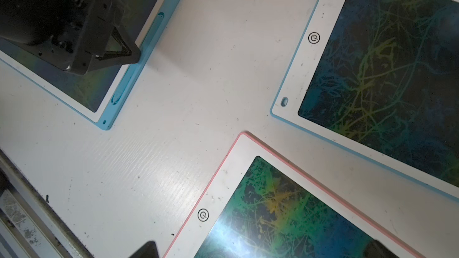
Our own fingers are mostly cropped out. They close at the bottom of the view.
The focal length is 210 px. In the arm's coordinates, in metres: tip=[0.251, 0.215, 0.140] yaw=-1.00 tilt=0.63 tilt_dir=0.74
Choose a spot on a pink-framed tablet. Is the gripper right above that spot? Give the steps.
Pink-framed tablet: at (229, 162)
Going straight down, the gripper lands at: (271, 209)
Error right in the picture ≈ -0.046 m
Error up in the picture ≈ 0.045 m
Picture right, in the arm's axes = (cos(yaw), sin(yaw)) = (cos(-1.00), sin(-1.00)) = (0.540, -0.841)
Picture up, in the arm's axes = (-sin(yaw), cos(yaw)) = (0.841, 0.540)
Move = error right × picture right + error up × picture up = -0.046 × (0.540, -0.841) + 0.045 × (0.841, 0.540) = (0.013, 0.063) m
New position = tip + move = (0.251, 0.215) + (0.013, 0.063) = (0.264, 0.278) m
Distance to move = √(0.013² + 0.063²) = 0.064 m
Lined up (within 0.02 m)? 0.064 ≥ 0.02, so no
